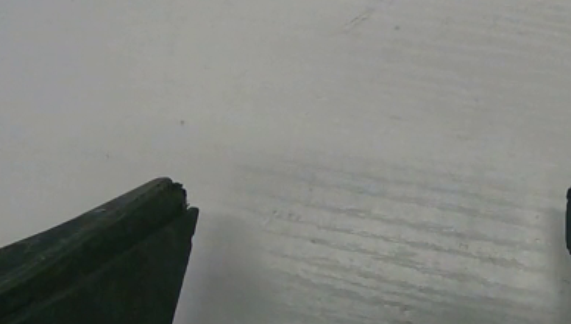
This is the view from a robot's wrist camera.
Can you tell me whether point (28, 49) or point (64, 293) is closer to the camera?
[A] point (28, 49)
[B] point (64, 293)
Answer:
B
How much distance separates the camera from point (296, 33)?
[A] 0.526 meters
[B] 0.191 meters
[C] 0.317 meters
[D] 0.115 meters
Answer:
B
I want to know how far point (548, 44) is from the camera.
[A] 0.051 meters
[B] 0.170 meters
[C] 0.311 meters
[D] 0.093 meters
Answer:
B
